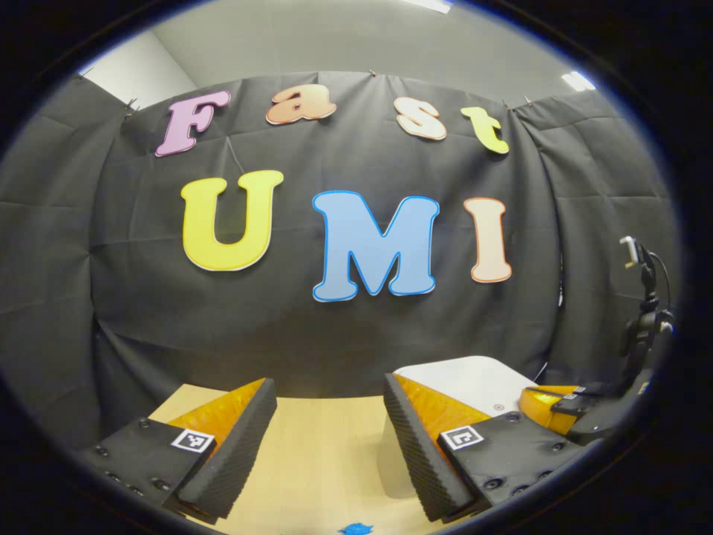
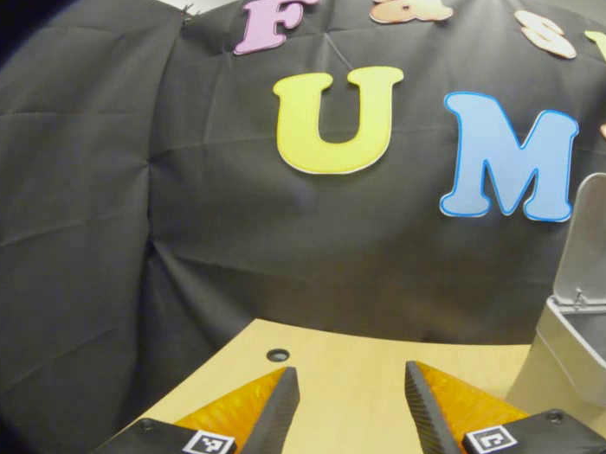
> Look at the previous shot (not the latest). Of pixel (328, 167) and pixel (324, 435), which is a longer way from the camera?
Pixel (328, 167)
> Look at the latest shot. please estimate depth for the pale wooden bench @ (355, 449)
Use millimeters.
Approximately 306 mm
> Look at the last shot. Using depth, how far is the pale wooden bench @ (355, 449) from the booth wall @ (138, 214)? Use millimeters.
Approximately 1006 mm
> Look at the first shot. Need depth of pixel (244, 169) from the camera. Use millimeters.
Approximately 652 mm
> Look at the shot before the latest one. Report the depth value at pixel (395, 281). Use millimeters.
Approximately 713 mm
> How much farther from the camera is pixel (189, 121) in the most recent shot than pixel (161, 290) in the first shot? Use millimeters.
263 mm
